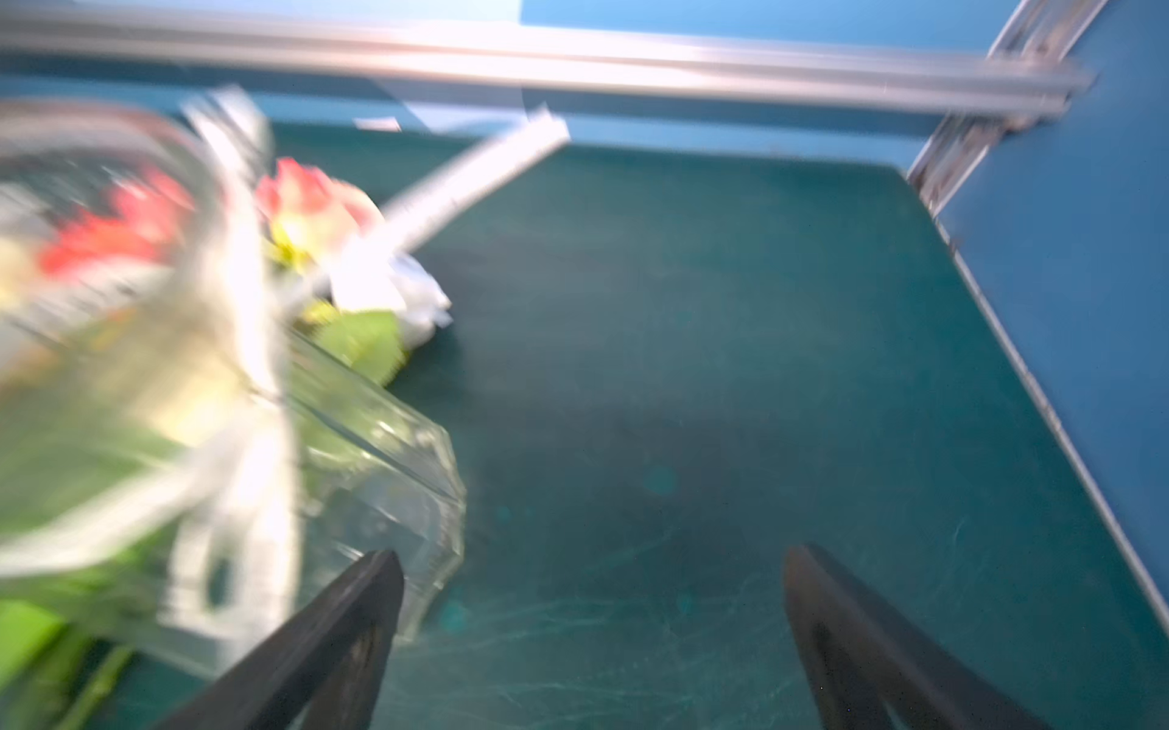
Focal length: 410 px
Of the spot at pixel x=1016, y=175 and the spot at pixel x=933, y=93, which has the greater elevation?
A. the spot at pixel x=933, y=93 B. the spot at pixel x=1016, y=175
A

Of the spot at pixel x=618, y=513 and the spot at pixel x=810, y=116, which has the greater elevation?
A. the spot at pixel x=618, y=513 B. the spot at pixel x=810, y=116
B

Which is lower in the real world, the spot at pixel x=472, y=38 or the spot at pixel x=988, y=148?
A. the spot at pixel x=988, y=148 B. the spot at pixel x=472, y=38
A

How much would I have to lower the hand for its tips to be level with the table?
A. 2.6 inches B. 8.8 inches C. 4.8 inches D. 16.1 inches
C

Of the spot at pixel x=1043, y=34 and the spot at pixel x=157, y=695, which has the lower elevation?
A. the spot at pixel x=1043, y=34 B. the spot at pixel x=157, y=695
B

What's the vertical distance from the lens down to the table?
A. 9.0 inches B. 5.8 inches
A

